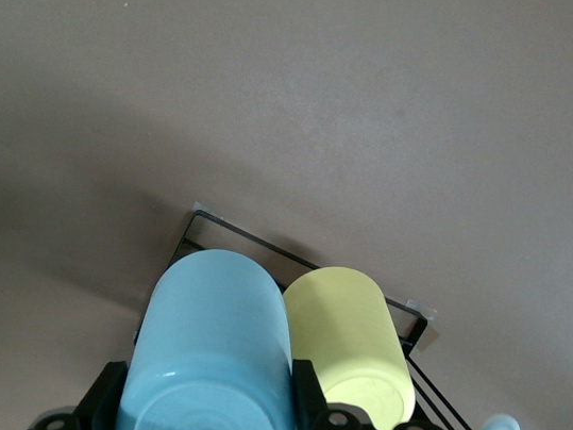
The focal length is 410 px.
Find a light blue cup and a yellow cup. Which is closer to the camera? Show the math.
Light blue cup: pixel (205, 404), depth ≈ 11.9 cm
Yellow cup: pixel (342, 330), depth ≈ 22.6 cm
Depths: 11.9 < 22.6
Closer to the camera: light blue cup
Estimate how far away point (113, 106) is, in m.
0.319
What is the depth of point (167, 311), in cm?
15.5
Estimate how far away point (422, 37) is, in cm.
31.7
